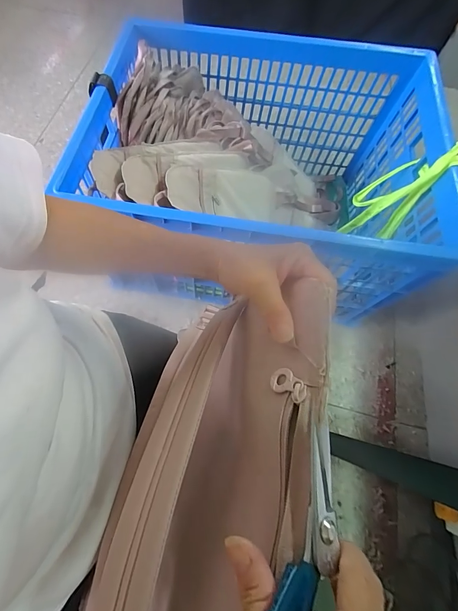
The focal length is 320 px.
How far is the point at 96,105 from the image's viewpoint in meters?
0.704

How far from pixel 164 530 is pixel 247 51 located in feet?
3.667

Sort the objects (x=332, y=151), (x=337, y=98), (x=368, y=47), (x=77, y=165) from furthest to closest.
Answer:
(x=332, y=151) > (x=337, y=98) > (x=368, y=47) > (x=77, y=165)

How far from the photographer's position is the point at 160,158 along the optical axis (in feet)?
2.489

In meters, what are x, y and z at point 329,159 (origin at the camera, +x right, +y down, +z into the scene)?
(0.373, -0.566, 1.191)

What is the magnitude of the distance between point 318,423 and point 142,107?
0.861 m

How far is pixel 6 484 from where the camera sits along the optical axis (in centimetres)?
20.6

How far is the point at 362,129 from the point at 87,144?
89.0 cm

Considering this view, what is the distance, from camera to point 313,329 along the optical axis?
248mm

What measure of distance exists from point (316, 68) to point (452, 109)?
105.6 cm

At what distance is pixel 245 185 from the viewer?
888 mm

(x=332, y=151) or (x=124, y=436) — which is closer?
(x=124, y=436)

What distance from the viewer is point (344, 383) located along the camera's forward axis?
1.039 m

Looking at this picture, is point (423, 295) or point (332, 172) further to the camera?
point (332, 172)

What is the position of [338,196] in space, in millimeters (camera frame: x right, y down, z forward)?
(413, -436, 1238)

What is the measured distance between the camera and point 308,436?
224 millimetres

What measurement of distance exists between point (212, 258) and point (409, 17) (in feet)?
6.251

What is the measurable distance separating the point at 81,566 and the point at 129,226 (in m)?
0.331

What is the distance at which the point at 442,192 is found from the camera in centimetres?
73.3

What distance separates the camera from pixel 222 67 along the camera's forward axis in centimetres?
91.6

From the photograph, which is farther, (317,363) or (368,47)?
(368,47)

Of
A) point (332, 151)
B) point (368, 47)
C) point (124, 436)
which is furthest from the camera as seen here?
point (332, 151)

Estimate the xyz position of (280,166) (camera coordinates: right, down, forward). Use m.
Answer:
(0.157, -0.450, 0.984)
